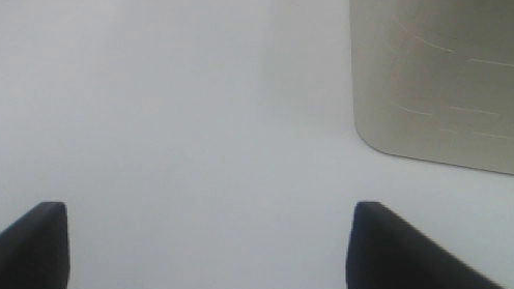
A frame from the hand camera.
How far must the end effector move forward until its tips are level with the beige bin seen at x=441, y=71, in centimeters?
23.3 centimeters

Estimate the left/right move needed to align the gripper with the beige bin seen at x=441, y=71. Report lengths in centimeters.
16.3 centimeters right

